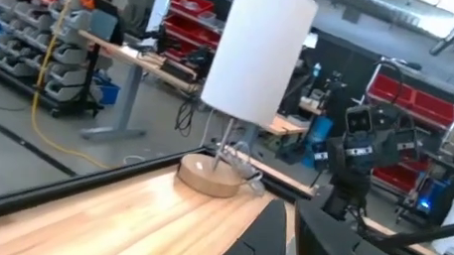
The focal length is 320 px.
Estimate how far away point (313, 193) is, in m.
0.876
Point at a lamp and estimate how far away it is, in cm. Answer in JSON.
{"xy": [273, 10], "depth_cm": 55.3}
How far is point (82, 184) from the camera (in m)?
0.488
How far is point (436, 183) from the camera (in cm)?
386.4
